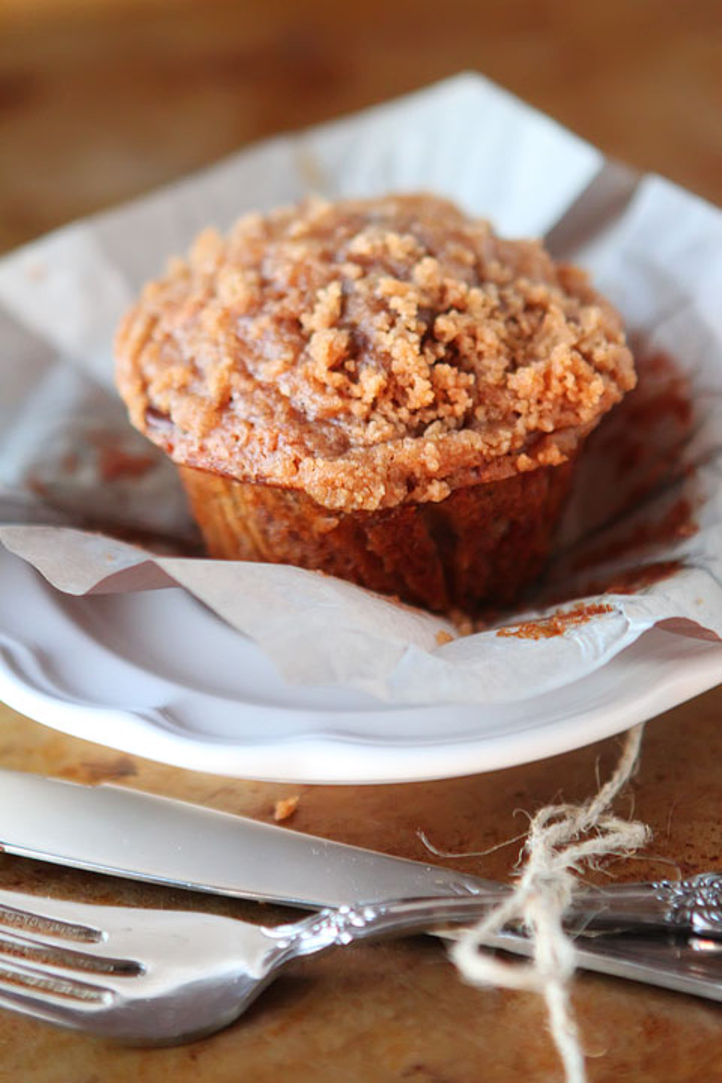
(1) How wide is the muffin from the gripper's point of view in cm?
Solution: 7.5 centimetres
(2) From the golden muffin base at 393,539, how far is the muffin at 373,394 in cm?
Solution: 2.4 centimetres
